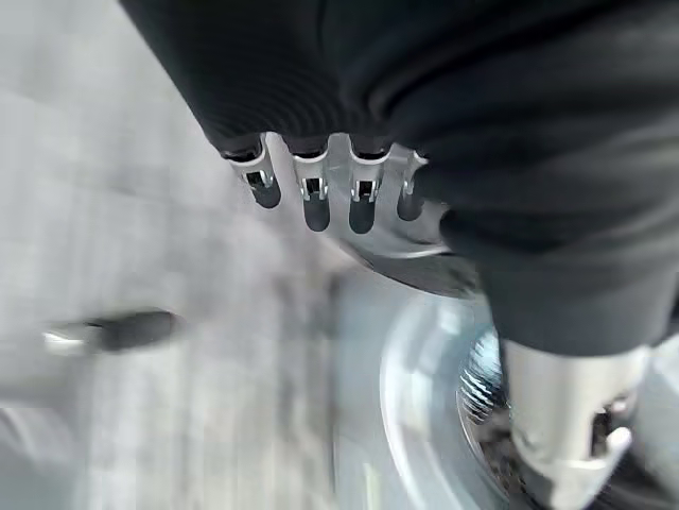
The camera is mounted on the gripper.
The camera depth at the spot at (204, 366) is 58 cm.
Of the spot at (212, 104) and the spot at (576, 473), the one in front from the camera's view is the spot at (212, 104).
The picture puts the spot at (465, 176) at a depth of 5 cm.
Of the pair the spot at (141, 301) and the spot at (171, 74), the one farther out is the spot at (141, 301).
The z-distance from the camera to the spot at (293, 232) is 68 cm.
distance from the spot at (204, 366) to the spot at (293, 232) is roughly 30 cm
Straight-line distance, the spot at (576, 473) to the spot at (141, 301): 59 cm.
